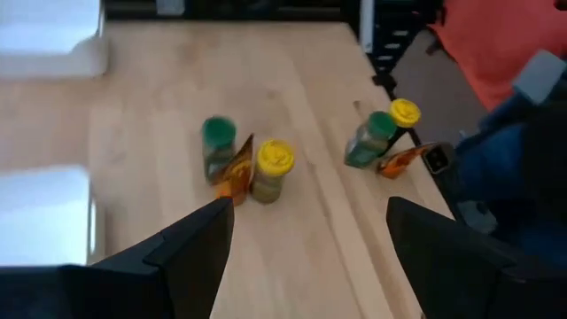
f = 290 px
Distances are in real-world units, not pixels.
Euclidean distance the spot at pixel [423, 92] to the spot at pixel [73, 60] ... 201.3 cm
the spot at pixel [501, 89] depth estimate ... 193.5 cm
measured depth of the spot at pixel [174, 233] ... 7.3 cm
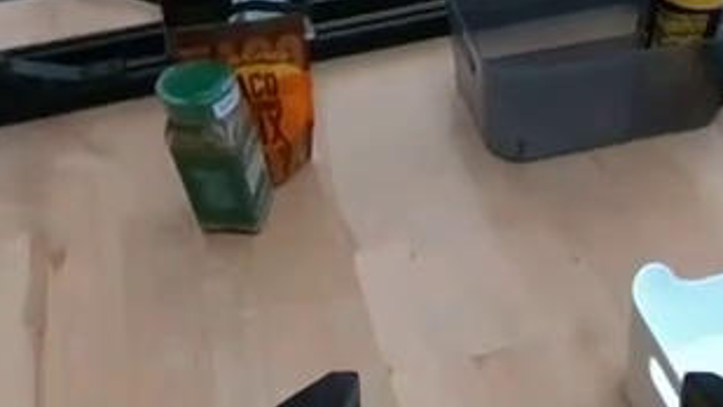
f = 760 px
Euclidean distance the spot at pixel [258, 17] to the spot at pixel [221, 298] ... 16.8 cm
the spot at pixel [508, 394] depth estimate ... 40.1 cm
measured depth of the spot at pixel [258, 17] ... 46.3 cm
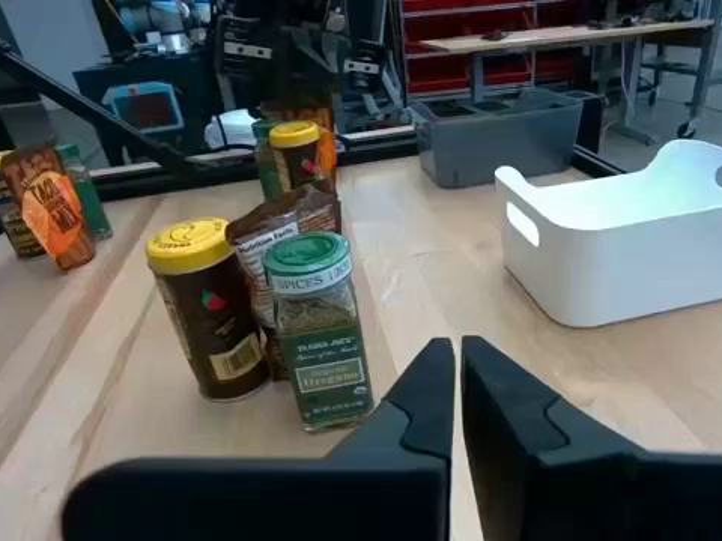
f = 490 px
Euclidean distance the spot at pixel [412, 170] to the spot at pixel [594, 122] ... 222.2 cm
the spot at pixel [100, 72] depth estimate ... 242.3 cm
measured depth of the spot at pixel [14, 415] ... 33.6 cm
